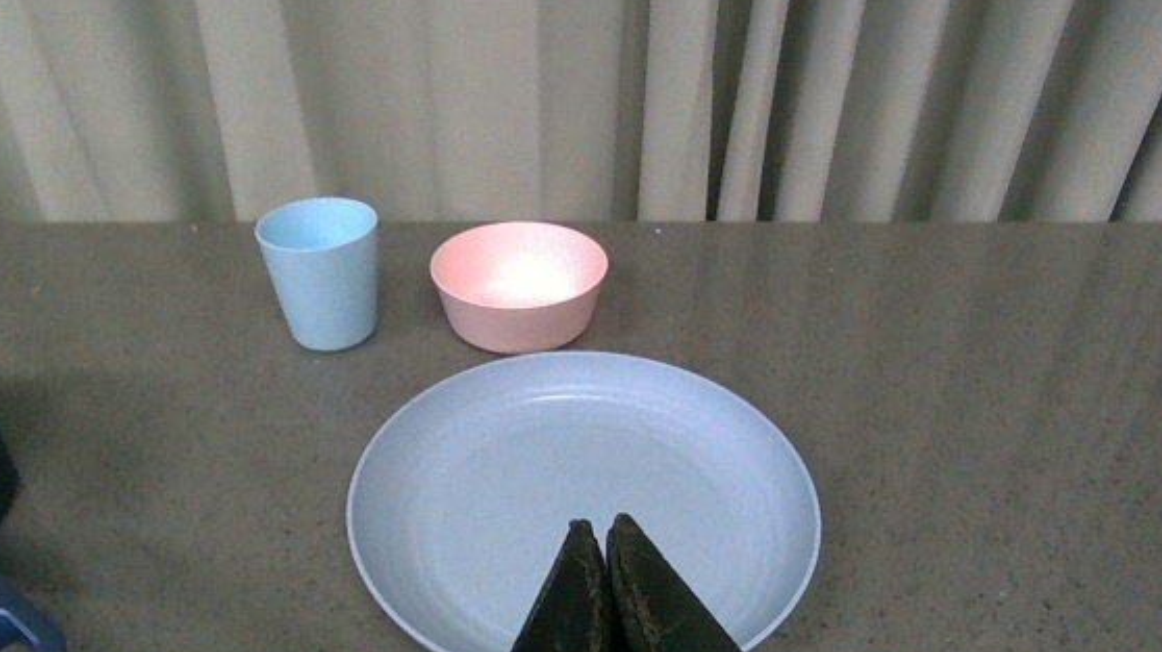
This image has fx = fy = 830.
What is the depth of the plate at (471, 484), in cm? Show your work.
Actual span ≈ 22.3 cm
Edges: (348, 533), (810, 484)
Span in the image = √((810 - 348)² + (533 - 484)²) = 465 px
Distance = focal length × actual span / span in the image = 830 × 22.3 / 465 = 39.8 cm
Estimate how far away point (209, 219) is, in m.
0.757
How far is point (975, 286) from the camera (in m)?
0.642
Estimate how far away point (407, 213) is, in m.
0.747
